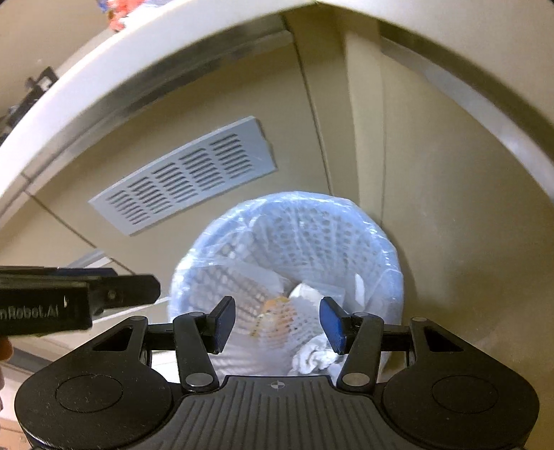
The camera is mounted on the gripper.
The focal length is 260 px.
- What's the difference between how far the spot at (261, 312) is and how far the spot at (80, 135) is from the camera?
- 7.4 inches
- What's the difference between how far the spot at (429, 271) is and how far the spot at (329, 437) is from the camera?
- 7.2 inches
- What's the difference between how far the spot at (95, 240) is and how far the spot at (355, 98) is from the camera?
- 3.1 inches
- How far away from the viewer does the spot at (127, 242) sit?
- 13.7 inches
